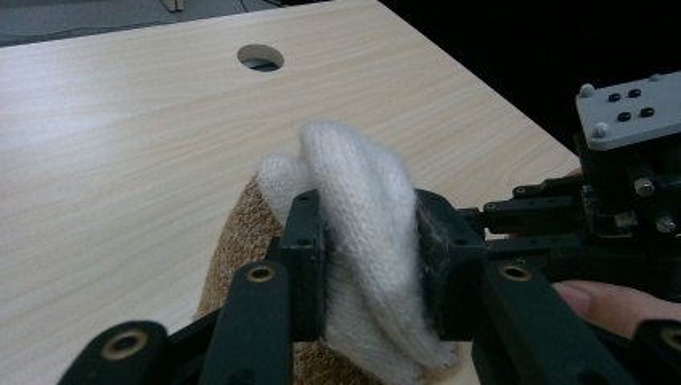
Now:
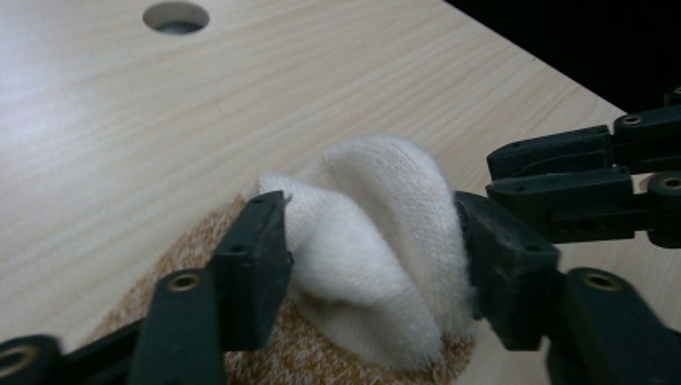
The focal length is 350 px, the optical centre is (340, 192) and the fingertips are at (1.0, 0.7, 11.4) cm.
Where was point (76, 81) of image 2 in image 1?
[195, 99]
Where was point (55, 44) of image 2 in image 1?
[179, 71]
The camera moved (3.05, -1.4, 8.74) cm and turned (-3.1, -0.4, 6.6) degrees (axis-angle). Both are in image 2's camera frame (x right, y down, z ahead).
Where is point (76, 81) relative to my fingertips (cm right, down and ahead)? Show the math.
In image 1: (195, 99)
Lens distortion: small
With the camera's turn undone = (195, 99) rotated by (3.1, 0.4, -6.6) degrees = (185, 96)
Parallax in x = 185 - 76 = 109 px
Pixels from centre = 185 - 340 = -155 px
Depth = (focal length * move right - pixels from centre * move ahead) / parallax = (350 * 3.05 - (-155) * 8.74) / 109 = (1067.5 - (-1354.7)) / 109 = 2422.2 / 109 = 22.2 cm
Right of the camera ≈ -17.0 cm
Down from the camera ≈ -7.2 cm
From the fingertips = (right, down, depth) - fingertips = (-17.0, -7.2, 22.2) - (1.0, 0.7, 11.4) = (-18.0, -7.9, 10.8) cm
Between the fingers? no
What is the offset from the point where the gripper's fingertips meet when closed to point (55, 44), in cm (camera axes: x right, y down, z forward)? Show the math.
In image 1: (179, 71)
Lens distortion: small
With the camera's turn undone = (179, 71) rotated by (3.1, 0.4, -6.6) degrees = (165, 70)
Parallax in x = 165 - 55 = 110 px
Pixels from centre = 165 - 340 = -175 px
Depth = (focal length * move right - pixels from centre * move ahead) / parallax = (350 * 3.05 - (-175) * 8.74) / 110 = (1067.5 - (-1529.5)) / 110 = 2597 / 110 = 23.6 cm
Right of the camera ≈ -19.5 cm
Down from the camera ≈ -10.2 cm
From the fingertips = (right, down, depth) - fingertips = (-19.5, -10.2, 23.6) - (1.0, 0.7, 11.4) = (-20.5, -10.9, 12.2) cm
Between the fingers? no
